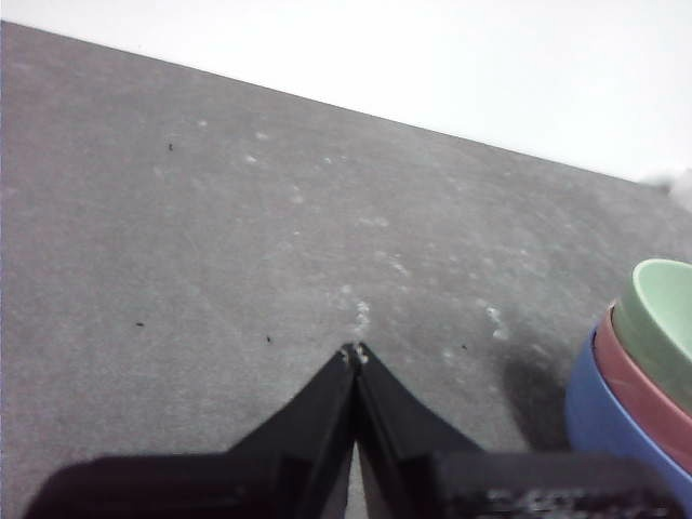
Judging by the wrist camera, the tool tip reaches alignment with the red bowl at x=647, y=404 by moving down.
The lateral shift required before the jaws line up with the green bowl at x=652, y=314 is 14.0cm right.
The red bowl at x=647, y=404 lies to the gripper's right.
For the fingertips to be even with the red bowl at x=647, y=404, the arm must advance 7.3cm.
Counting only the direction the gripper points, the green bowl at x=652, y=314 is ahead of the jaw tips by 9.4cm.
